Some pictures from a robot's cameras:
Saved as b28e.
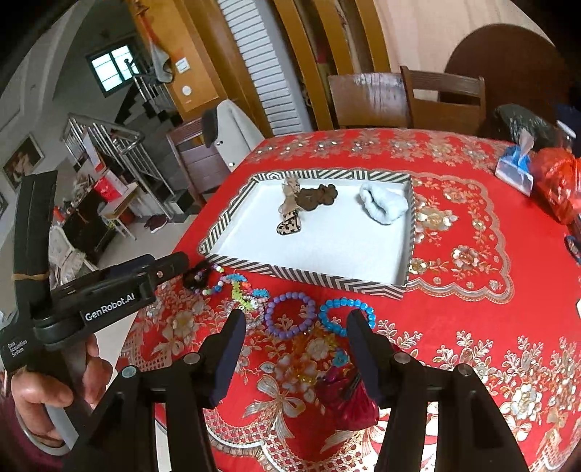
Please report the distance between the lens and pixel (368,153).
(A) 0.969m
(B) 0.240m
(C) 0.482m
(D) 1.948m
C
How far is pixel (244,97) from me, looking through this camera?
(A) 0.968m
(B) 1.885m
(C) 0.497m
A
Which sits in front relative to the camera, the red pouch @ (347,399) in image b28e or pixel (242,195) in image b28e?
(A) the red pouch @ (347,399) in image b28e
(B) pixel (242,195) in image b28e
A
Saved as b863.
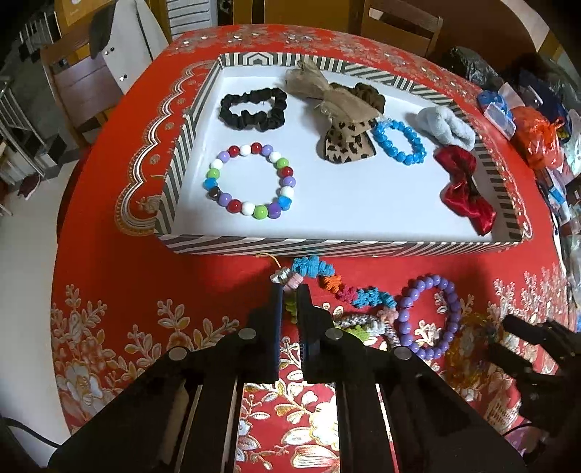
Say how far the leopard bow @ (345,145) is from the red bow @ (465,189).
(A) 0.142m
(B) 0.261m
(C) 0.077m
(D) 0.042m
A
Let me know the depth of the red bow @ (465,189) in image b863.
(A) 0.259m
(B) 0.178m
B
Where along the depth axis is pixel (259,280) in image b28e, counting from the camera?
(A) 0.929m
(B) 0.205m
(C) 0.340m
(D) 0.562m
C
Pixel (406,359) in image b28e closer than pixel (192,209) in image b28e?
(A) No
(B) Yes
B
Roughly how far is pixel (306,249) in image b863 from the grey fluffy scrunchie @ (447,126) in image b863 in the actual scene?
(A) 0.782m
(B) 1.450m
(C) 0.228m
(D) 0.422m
C
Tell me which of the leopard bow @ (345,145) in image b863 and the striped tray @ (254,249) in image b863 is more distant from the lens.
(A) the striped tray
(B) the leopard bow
B
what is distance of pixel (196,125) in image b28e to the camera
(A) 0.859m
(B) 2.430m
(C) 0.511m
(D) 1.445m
A
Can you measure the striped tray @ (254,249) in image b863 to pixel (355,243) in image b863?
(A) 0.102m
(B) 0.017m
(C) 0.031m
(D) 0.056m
D
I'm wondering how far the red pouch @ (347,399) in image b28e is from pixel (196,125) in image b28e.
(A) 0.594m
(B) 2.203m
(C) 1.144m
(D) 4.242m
C
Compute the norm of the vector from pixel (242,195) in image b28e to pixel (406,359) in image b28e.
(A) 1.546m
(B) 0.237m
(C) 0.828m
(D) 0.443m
D
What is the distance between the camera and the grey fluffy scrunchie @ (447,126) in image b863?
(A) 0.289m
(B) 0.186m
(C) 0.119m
B
